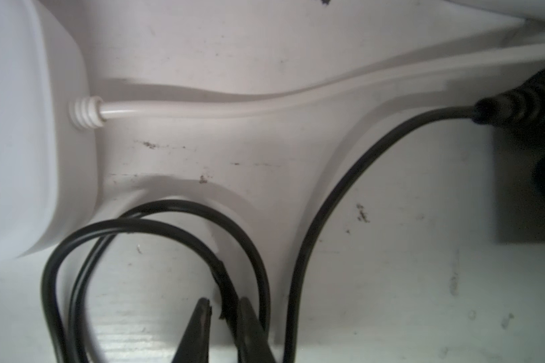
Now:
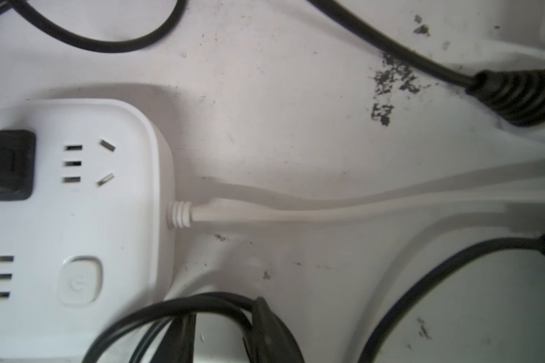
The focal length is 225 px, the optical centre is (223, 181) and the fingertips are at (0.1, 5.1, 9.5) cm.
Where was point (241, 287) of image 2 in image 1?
[176, 194]
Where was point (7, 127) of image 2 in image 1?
out of view
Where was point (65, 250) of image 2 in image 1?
out of view
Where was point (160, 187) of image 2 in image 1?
[50, 74]
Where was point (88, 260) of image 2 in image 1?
out of view
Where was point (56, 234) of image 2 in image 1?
out of view
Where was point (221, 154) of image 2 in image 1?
[142, 50]
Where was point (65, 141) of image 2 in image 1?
out of view
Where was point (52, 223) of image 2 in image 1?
out of view
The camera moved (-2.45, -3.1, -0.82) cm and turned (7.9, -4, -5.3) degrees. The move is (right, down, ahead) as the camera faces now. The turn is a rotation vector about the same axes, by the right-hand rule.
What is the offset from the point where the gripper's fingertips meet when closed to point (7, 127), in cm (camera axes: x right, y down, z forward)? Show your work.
In image 1: out of view, so can't triangulate
Estimated depth ≈ 9.6 cm
Right of the camera = (x - centre x) · depth / focal length = (7 - 223) · 9.6 / 225 = -9.2 cm
Down from the camera = (y - centre y) · depth / focal length = (127 - 181) · 9.6 / 225 = -2.3 cm
From the fingertips = (right, down, depth) - fingertips = (-9.2, -2.3, 9.6) - (0.1, 5.1, 9.5) = (-9.3, -7.4, 0.1) cm
Is that point where the fingertips would close? no
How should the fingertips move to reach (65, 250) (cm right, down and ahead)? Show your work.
In image 1: out of view, so can't triangulate
Estimated depth ≈ 8.8 cm
Right of the camera ≈ -6.2 cm
Down from the camera ≈ 2.5 cm
From the fingertips = (right, down, depth) - fingertips = (-6.2, 2.5, 8.8) - (0.1, 5.1, 9.5) = (-6.3, -2.6, -0.7) cm
Is that point where the fingertips would close? no
